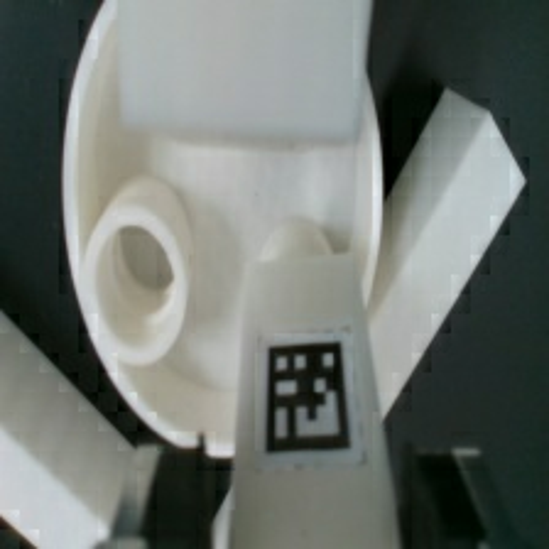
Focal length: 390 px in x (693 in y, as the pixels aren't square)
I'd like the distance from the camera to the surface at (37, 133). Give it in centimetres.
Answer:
I'd estimate 14.5 cm.
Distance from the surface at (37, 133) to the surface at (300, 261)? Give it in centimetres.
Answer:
Straight line: 10.2 cm.
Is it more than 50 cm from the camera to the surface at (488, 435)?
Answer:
No
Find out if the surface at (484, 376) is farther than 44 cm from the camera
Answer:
No
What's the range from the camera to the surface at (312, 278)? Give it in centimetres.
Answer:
The surface at (312, 278) sits about 11.9 cm away.
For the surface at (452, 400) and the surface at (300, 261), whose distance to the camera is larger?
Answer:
Farther: the surface at (452, 400)
